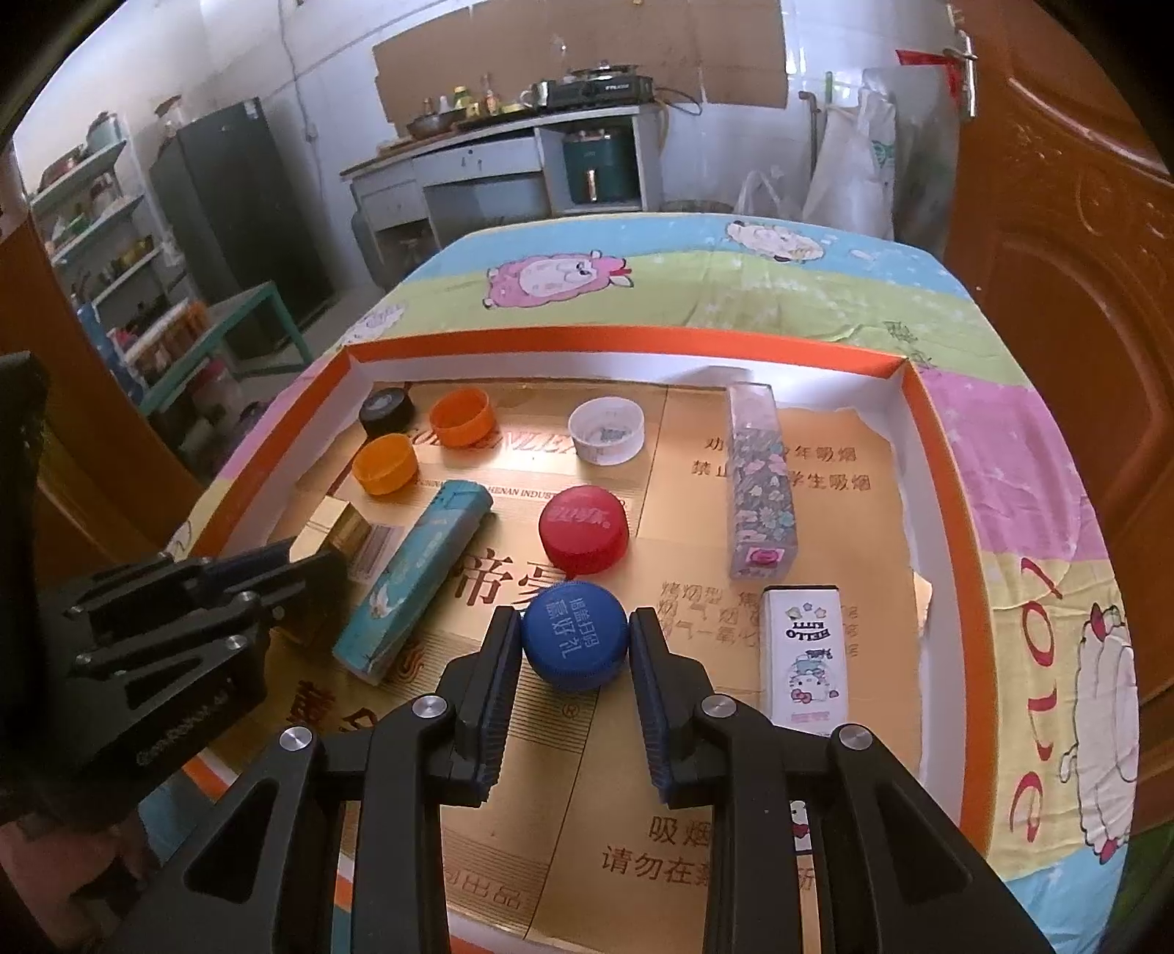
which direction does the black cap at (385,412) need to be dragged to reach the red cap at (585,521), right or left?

right

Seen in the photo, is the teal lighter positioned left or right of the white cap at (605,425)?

left

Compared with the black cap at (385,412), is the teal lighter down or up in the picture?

down

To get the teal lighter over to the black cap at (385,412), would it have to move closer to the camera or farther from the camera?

farther

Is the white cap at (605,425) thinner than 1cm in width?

no

